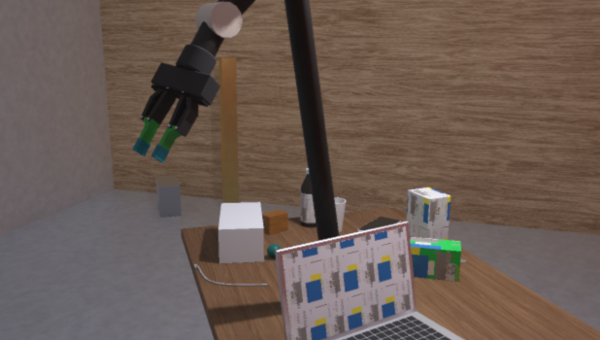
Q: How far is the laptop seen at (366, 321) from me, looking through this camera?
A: 106.0 centimetres
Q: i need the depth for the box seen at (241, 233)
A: 139.1 centimetres
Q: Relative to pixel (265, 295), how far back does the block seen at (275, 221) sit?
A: 38.9 centimetres
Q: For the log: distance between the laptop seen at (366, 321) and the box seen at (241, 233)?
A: 45.5 centimetres
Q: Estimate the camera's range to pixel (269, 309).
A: 116.4 centimetres
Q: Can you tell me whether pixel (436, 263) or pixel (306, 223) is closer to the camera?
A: pixel (436, 263)
